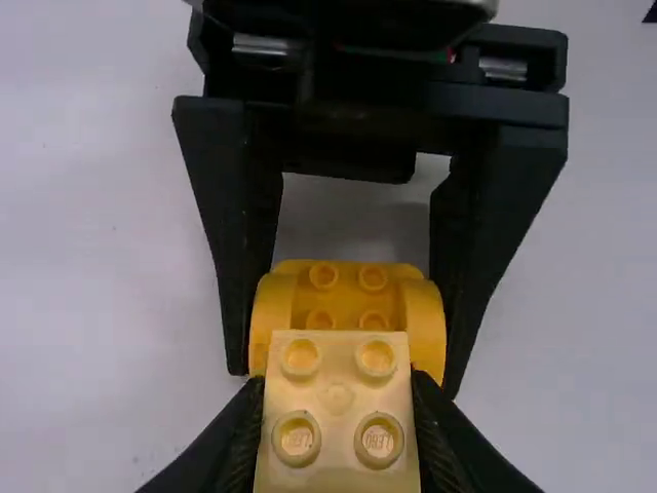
pixel (62, 118) distance to camera = 199 mm
pixel (417, 191) depth (from camera) = 178 mm
Euclidean distance pixel (225, 142) to pixel (222, 268) = 34 mm
